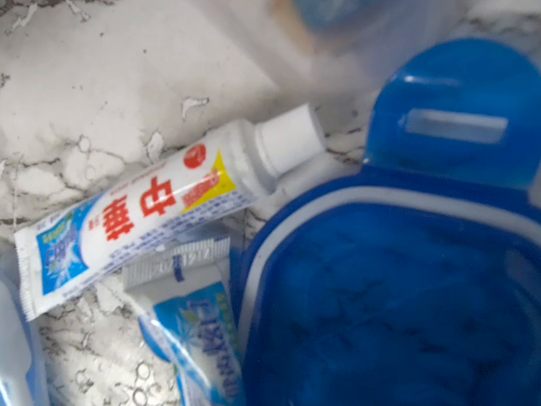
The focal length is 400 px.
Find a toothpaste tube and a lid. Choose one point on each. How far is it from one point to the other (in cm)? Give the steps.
Toothpaste tube: at (213, 178), depth ~ 9.4 cm
Lid: at (289, 138), depth ~ 9.1 cm
Offset across the image ~ 1.9 cm
Depth offset = 9.4 - 9.1 = 0.3 cm
Distance = sqrt(offset across the image**2 + depth offset**2) = sqrt(1.9**2 + 0.3**2) = 1.9 cm
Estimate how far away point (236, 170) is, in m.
0.093
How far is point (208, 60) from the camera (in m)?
0.114
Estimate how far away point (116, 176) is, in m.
0.126
